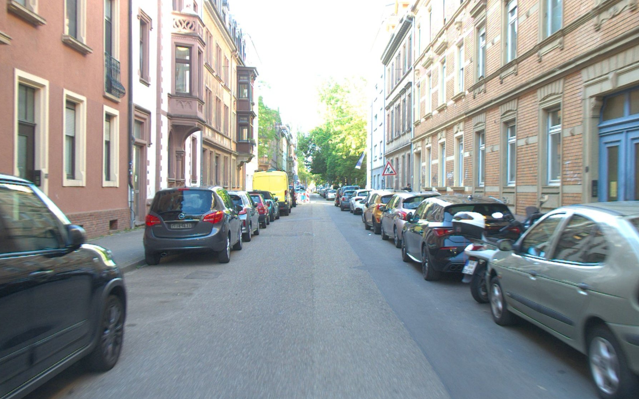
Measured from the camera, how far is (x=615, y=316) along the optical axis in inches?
167

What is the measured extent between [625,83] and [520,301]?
6.83 metres

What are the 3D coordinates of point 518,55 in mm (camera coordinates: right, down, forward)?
(5816, -4008, 16660)

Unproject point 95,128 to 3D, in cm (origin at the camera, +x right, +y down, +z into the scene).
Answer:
(-622, -189, 1603)

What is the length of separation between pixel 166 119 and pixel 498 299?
18.7m

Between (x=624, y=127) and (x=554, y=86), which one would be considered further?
(x=554, y=86)

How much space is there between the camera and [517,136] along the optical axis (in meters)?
17.0

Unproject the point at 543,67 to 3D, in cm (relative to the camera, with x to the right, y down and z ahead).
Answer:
(584, -329, 1486)

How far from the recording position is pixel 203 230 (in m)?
11.7

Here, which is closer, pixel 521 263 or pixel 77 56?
pixel 521 263

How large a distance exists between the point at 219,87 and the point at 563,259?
34052 mm

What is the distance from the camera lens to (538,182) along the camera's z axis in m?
15.4

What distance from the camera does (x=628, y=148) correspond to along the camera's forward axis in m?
11.3

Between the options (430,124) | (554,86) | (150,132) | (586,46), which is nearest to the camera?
(586,46)

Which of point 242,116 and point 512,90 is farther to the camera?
point 242,116

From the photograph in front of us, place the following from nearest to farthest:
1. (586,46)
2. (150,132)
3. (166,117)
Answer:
(586,46)
(150,132)
(166,117)

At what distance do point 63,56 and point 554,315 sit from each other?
12.7m

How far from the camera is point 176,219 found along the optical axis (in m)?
11.7

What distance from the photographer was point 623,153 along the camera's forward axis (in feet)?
38.0

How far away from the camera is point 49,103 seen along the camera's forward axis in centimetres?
1307

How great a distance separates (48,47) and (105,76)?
3.50 m

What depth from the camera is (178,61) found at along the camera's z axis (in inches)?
958

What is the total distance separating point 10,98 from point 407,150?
2768 cm
